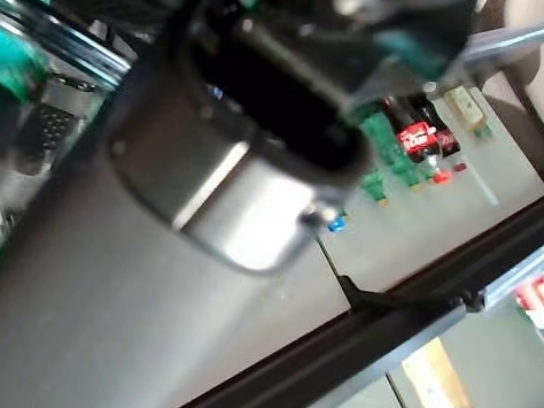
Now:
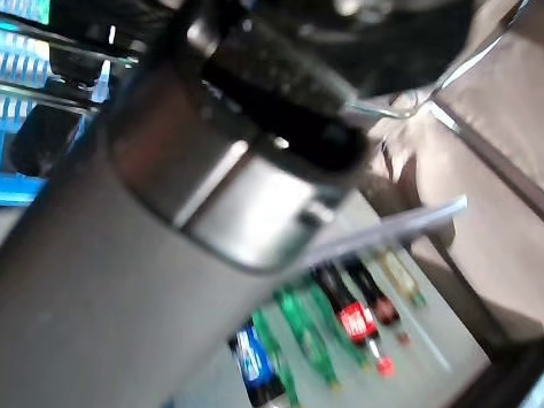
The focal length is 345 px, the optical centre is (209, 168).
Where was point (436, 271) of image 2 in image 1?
[508, 110]
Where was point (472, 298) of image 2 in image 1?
[542, 135]
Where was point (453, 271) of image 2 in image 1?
[527, 110]
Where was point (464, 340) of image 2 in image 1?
[524, 172]
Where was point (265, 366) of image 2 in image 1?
hidden
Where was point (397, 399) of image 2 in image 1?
[446, 220]
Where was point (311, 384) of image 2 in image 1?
[361, 204]
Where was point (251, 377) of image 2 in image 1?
hidden
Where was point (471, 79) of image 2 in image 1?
out of view
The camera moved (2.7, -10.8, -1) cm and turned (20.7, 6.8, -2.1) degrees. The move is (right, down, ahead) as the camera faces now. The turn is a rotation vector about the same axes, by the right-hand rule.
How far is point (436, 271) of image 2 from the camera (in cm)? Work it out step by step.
In image 1: (508, 110)
Lens distortion: small
Corrected for the turn = (508, 110) rotated by (-20.7, -6.8, 2.1) degrees = (445, 245)
Disparity in y = 245 - 271 = -26 px
Pixels from centre = 245 - 168 = 77 px
Depth = (focal length · move down - pixels from centre · move ahead) / disparity = (345 · (-10.8) - 77 · (-1)) / (-26) = (-3726 - (-77)) / (-26) = -3649 / (-26) = 140.3 cm
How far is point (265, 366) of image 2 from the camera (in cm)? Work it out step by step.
In image 1: hidden, so can't triangulate
Depth by eye ≈ 60.4 cm
